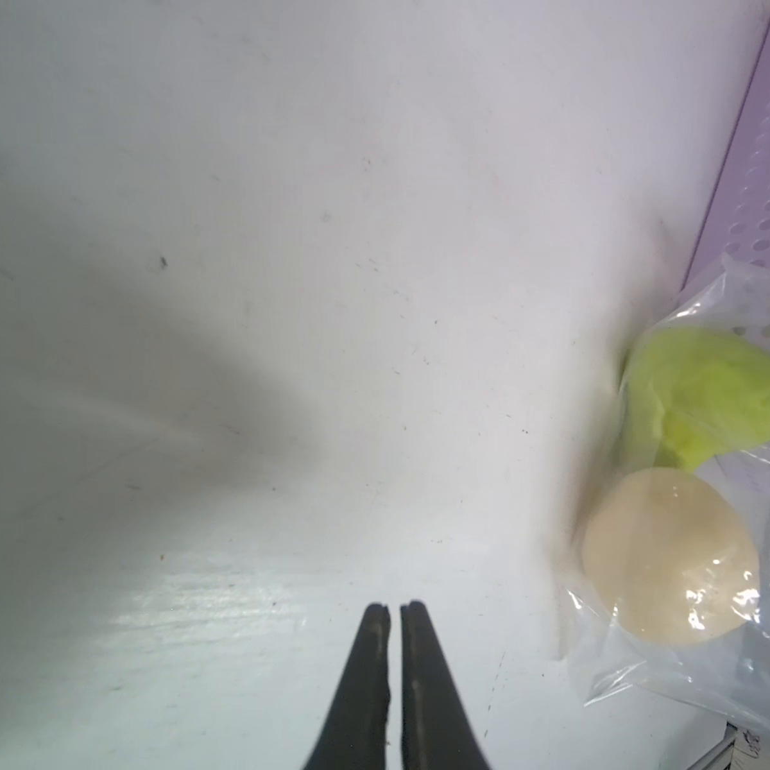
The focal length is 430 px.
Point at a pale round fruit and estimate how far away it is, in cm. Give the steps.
Pixel: (669, 552)
Edges: (602, 599), (740, 516)
Apparent size = √((740 - 602)² + (599 - 516)²) = 161 px
Actual size ≈ 6.7 cm
Depth = focal length × actual size / apparent size = 430 × 6.7 / 161 = 17.9 cm
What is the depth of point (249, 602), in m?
0.122
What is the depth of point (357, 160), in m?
0.126
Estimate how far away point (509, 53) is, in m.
0.160
